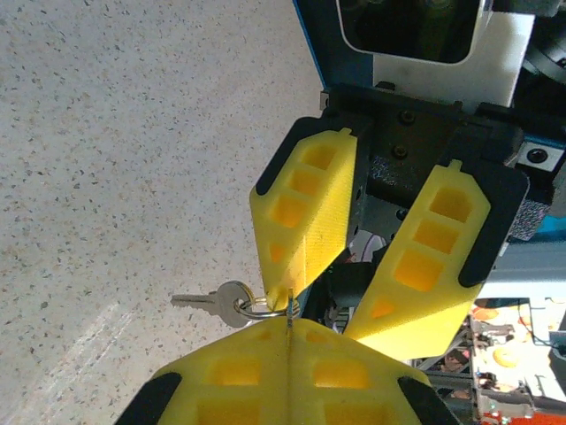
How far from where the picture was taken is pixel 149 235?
253 mm

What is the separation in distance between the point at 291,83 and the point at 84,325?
0.415m

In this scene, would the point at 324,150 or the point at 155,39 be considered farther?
the point at 155,39

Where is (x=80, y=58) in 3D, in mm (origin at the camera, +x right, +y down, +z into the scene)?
(-132, -100, 223)

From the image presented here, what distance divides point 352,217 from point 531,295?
0.335 meters

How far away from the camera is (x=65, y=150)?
20.8 centimetres

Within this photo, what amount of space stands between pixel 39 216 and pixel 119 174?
60mm

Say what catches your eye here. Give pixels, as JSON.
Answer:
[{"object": "thin wire key ring", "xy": [255, 307]}]

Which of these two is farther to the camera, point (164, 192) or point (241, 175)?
point (241, 175)

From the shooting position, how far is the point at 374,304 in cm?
9.4

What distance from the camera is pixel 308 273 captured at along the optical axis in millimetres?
122

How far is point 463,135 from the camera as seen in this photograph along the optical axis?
0.113 metres

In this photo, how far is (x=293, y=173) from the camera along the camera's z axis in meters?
0.121

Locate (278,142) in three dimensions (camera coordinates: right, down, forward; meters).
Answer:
(-0.006, -0.090, 0.444)

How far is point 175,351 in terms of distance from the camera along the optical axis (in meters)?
0.259

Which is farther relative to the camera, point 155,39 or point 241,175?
point 241,175

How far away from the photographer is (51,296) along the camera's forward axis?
0.190m
